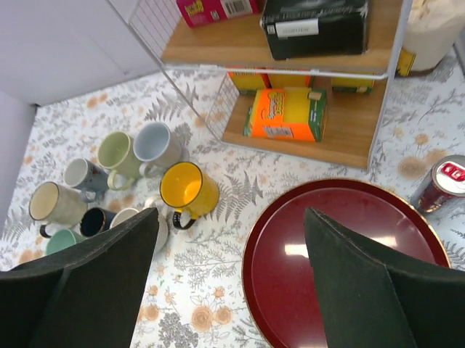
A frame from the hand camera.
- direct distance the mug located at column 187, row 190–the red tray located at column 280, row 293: 26 cm.
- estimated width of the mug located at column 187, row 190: 9 cm.
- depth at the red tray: 47 cm.
